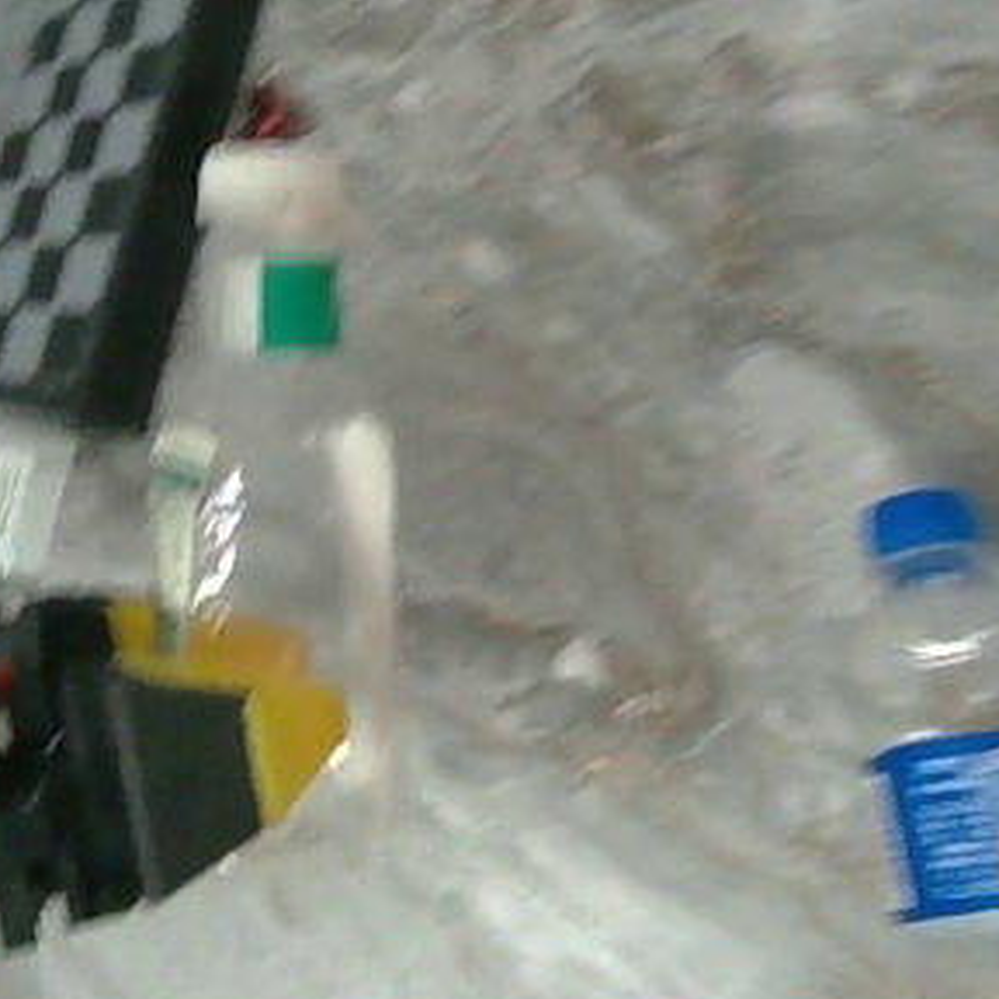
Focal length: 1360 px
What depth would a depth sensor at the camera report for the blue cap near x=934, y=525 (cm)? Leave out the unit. 38.2
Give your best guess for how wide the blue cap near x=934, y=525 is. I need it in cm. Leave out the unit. 3.0
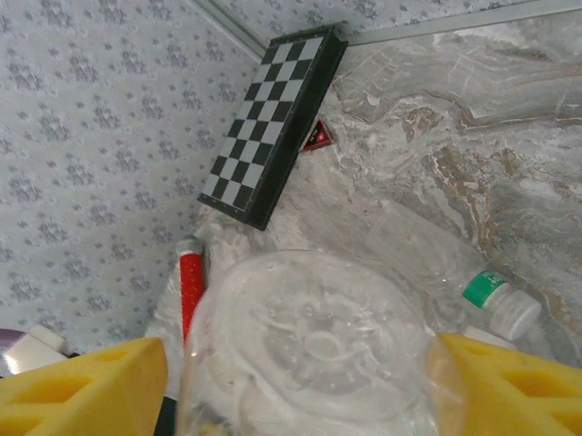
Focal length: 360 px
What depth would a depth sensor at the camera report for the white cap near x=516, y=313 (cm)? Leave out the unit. 27.6
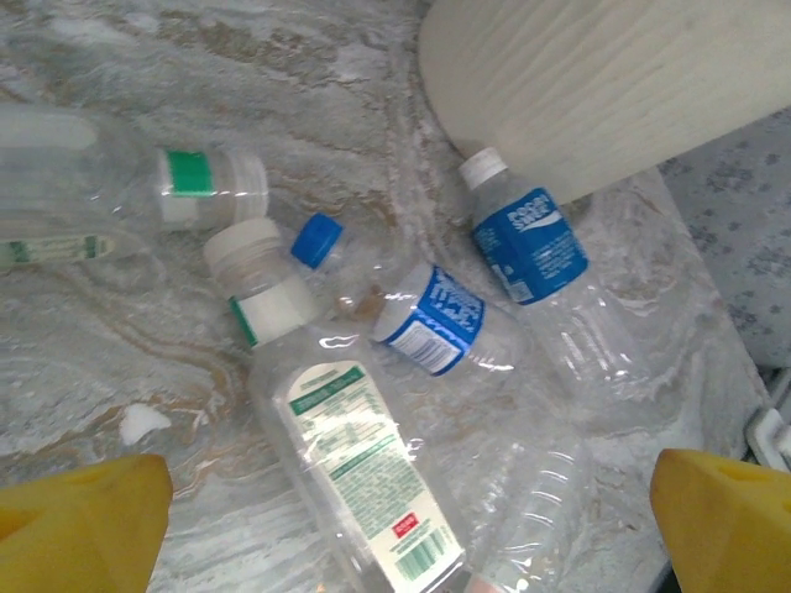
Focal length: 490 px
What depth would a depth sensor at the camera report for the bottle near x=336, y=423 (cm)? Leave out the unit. 22.6
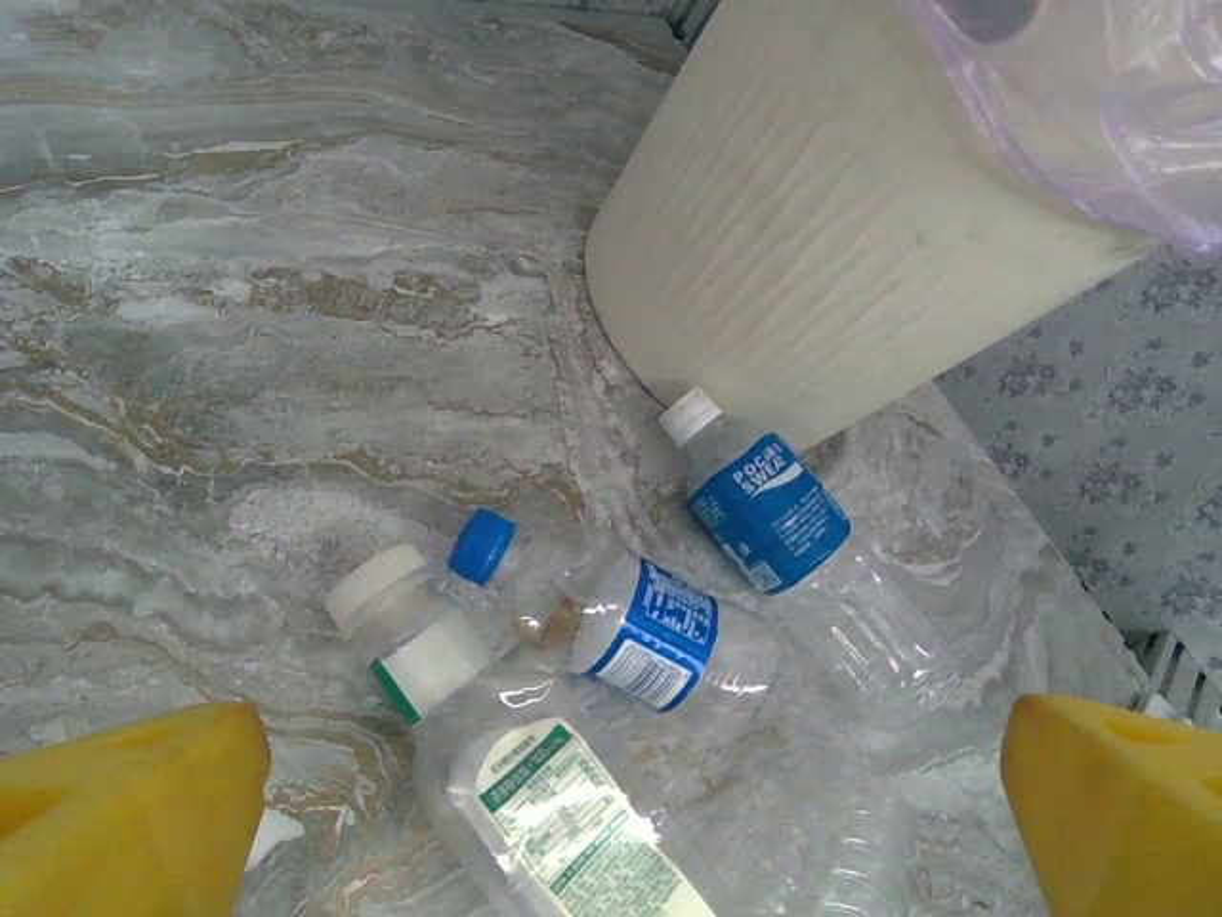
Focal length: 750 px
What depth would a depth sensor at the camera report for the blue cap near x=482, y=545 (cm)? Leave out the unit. 30.6
